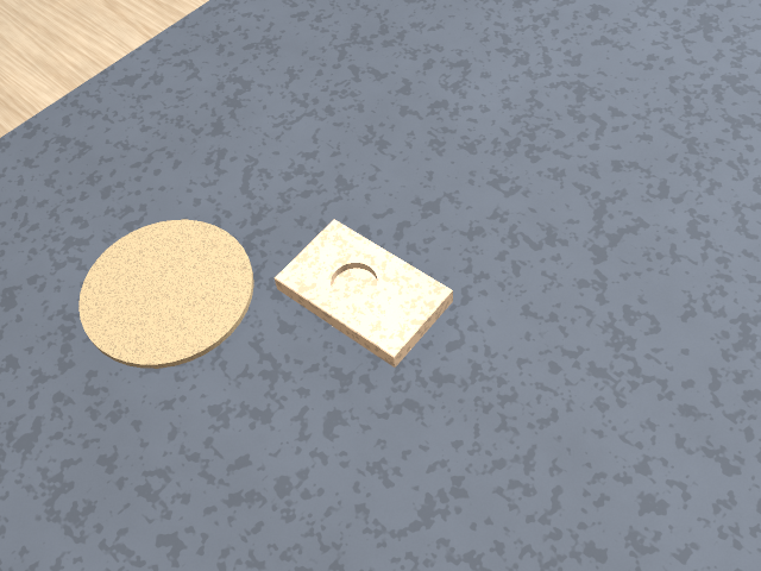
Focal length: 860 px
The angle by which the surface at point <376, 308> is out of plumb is 90°.
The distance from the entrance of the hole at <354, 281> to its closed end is 0.5 centimeters.
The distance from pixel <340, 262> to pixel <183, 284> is 8.3 centimeters.
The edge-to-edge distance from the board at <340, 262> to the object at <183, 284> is 1.3 centimeters.
